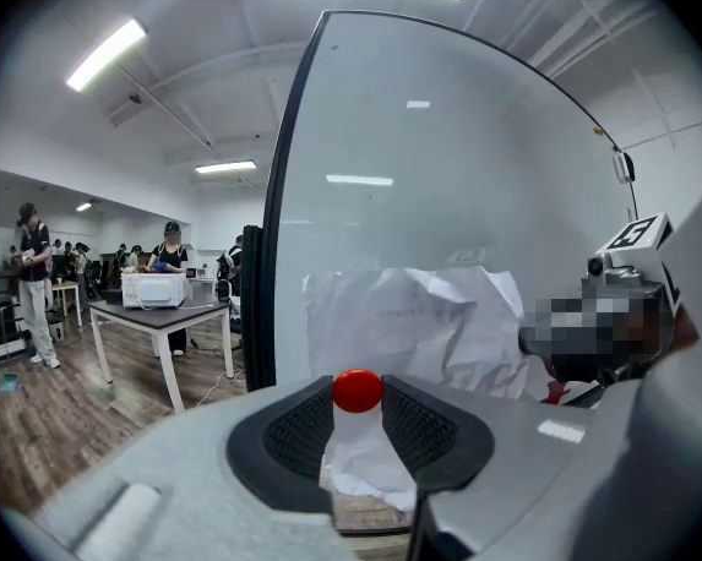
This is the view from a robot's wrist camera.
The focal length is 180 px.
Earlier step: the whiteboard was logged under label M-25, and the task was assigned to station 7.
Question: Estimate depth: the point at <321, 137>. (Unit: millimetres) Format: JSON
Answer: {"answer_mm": 217}

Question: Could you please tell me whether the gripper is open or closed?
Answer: The gripper is closed around a small object held between its fingertips.

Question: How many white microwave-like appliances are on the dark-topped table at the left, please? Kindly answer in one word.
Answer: One

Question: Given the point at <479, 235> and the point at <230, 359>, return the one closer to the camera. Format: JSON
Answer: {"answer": "point at <479, 235>"}

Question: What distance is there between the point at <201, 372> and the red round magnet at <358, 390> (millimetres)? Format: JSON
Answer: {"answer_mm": 2389}

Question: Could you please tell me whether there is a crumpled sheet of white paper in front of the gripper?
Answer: Yes, there is a crumpled sheet of white paper in front of the gripper.

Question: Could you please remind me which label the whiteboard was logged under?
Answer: Label M-25

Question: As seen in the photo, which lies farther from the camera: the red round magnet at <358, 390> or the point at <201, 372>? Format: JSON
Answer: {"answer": "point at <201, 372>"}

